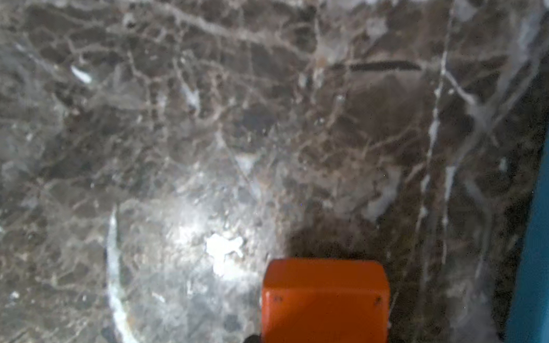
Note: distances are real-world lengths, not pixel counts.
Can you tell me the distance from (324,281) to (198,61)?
61 millimetres

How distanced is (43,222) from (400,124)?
4.23 inches

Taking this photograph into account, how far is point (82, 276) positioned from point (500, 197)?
4.80 inches

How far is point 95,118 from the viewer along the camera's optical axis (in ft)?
0.341

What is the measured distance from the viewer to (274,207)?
0.098 meters

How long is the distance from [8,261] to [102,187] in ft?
0.135

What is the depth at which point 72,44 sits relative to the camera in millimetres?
101

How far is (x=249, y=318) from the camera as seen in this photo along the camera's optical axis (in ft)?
0.353

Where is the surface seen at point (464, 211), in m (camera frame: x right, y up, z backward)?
(0.050, -0.010, -0.086)

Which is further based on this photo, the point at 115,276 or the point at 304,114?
the point at 115,276

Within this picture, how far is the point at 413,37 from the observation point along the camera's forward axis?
8.0 cm

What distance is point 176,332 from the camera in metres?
0.114

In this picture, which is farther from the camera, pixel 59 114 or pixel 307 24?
pixel 59 114

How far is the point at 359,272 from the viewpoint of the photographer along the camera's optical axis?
85mm

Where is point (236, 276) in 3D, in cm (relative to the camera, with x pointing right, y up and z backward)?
(-1.0, -2.8, -10.5)

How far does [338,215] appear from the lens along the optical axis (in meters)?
0.094

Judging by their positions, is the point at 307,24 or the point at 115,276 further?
the point at 115,276

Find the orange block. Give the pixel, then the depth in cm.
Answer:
(323,306), 8.1 cm
